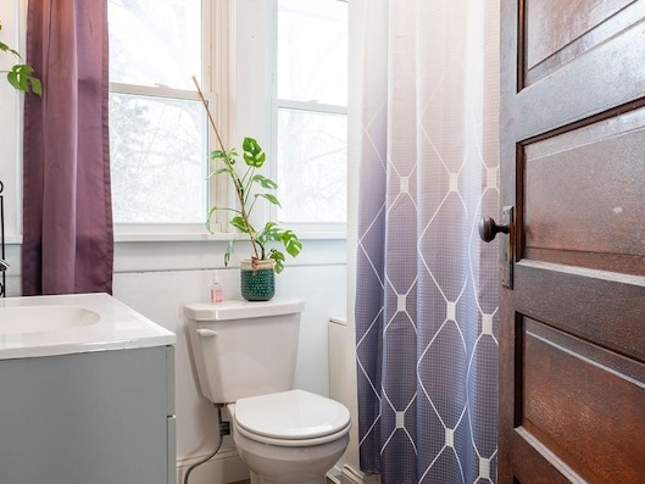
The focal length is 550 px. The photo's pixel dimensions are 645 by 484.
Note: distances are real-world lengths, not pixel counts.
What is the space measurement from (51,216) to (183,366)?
711mm

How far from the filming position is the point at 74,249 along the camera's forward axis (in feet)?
5.84

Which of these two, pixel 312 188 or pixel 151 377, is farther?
pixel 312 188

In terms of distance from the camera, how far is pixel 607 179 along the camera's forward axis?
67cm

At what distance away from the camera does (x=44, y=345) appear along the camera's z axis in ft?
3.30

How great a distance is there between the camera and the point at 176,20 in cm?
211

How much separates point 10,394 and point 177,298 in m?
1.05

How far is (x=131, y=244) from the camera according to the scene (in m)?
1.94

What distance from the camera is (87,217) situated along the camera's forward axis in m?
1.84

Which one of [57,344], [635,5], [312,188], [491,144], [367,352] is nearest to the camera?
[635,5]

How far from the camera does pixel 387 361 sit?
65.7 inches

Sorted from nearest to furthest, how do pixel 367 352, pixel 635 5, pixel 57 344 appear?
pixel 635 5
pixel 57 344
pixel 367 352

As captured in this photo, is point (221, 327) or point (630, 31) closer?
point (630, 31)

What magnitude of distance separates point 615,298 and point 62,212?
1593 millimetres

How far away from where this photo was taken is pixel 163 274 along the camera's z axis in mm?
2002

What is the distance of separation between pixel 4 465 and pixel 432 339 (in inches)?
40.3

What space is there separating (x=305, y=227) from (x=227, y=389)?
0.77m

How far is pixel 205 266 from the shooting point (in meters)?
2.07

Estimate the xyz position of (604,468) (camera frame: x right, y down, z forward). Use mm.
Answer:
(347, 280, 684)

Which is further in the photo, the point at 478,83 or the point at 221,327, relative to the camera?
the point at 221,327

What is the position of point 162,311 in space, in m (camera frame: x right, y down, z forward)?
(-0.58, 0.25, 2.00)

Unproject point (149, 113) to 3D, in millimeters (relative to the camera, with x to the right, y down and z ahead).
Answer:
(-651, -482, 2071)

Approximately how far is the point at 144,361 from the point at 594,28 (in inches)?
37.2
